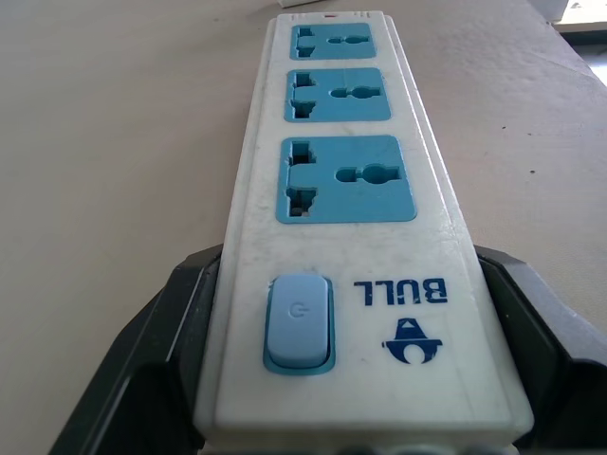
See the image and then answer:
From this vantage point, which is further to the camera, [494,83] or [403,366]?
[494,83]

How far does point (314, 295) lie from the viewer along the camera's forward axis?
7.1 centimetres

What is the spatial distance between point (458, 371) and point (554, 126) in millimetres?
146

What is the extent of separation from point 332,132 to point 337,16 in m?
0.090

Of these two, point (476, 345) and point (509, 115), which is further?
point (509, 115)

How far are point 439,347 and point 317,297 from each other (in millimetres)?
24

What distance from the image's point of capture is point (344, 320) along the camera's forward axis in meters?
0.071

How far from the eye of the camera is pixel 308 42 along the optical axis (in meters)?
0.149

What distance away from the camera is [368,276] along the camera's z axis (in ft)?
0.251

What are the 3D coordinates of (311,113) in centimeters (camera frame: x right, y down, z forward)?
(0.2, -3.5, 11.5)

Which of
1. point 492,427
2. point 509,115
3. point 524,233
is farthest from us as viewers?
point 509,115

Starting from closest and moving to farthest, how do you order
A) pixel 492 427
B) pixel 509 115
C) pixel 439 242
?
pixel 492 427 < pixel 439 242 < pixel 509 115

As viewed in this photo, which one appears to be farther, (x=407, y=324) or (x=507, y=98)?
(x=507, y=98)

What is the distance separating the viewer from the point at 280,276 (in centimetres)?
7.4

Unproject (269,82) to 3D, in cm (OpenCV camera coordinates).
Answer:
(-1.1, -5.0, 12.7)

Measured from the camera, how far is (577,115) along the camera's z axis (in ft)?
0.546

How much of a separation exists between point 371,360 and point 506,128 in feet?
0.458

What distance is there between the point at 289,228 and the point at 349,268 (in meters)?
0.017

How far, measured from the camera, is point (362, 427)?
61 mm

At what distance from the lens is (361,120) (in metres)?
0.111

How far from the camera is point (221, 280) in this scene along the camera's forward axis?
0.257 ft

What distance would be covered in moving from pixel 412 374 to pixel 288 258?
0.033 m

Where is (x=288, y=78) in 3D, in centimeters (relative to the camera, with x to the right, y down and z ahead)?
(-0.5, -5.2, 12.9)
